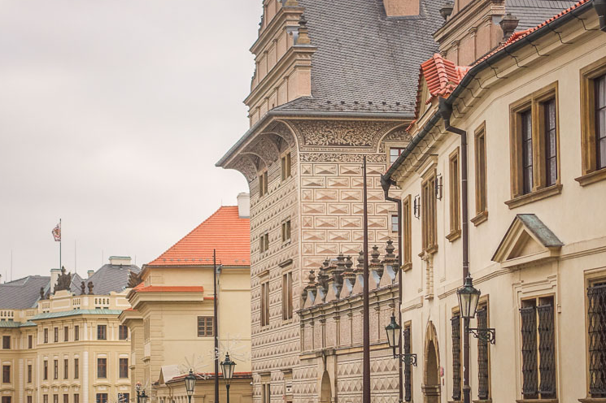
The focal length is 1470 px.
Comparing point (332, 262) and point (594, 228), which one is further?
point (332, 262)

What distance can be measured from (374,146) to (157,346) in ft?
89.1

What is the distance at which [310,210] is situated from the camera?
5451 cm

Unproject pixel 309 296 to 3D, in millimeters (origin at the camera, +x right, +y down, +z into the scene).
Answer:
(232, 3407, 52203)

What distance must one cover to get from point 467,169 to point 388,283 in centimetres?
1204

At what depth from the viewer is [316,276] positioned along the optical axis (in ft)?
175

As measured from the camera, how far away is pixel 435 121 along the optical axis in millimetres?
29390

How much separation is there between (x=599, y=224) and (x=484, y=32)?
1549 cm

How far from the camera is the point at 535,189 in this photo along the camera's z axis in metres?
23.5

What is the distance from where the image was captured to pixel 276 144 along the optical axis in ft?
189

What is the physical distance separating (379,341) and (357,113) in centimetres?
1515

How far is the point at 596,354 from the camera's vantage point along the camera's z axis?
21.0m

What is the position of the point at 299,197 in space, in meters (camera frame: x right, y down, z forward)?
(-0.12, -0.14, 54.40)

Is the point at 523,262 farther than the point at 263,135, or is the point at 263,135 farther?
the point at 263,135

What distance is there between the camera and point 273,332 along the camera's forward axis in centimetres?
5883

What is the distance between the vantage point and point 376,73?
55.6 m

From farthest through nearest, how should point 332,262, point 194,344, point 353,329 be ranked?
point 194,344, point 332,262, point 353,329

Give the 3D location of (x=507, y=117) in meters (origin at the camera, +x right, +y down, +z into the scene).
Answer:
(3.47, -1.43, 24.88)

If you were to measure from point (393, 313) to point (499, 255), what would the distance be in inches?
544

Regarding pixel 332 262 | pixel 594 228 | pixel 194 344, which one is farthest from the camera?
pixel 194 344

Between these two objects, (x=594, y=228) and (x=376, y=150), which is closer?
(x=594, y=228)

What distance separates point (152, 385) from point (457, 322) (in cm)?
5175

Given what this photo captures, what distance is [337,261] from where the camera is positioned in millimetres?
47897
